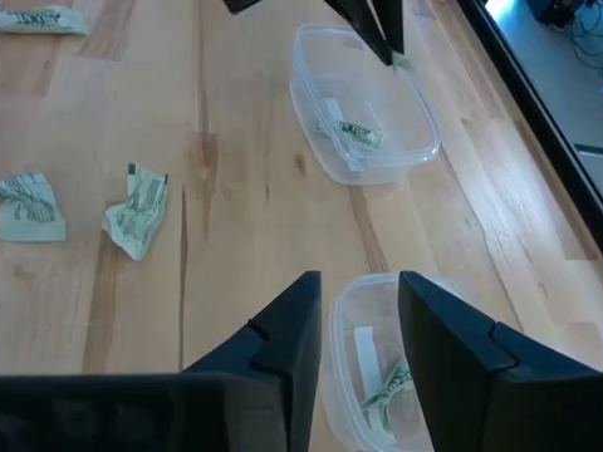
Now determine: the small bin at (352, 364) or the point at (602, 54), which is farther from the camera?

Probably the point at (602, 54).

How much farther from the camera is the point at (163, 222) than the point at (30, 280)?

Approximately 38 millimetres.

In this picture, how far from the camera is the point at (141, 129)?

287 millimetres.

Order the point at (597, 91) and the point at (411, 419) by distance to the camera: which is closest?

The point at (411, 419), it seems.

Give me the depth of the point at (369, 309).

It's about 257 millimetres away.

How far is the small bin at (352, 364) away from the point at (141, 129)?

Around 208 millimetres.

